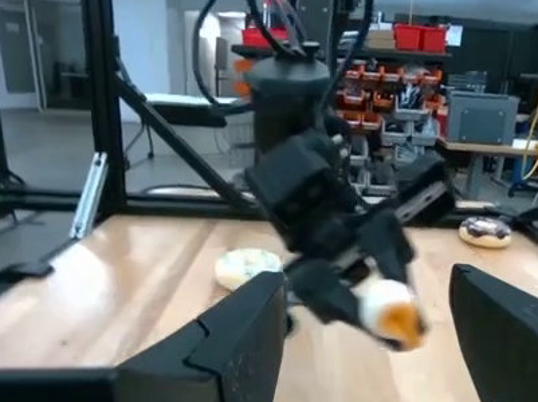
Prompt: How far off is the white-iced donut seen at [243, 263] from the hand's fingertips?
[A] 636mm
[B] 421mm
Response: B

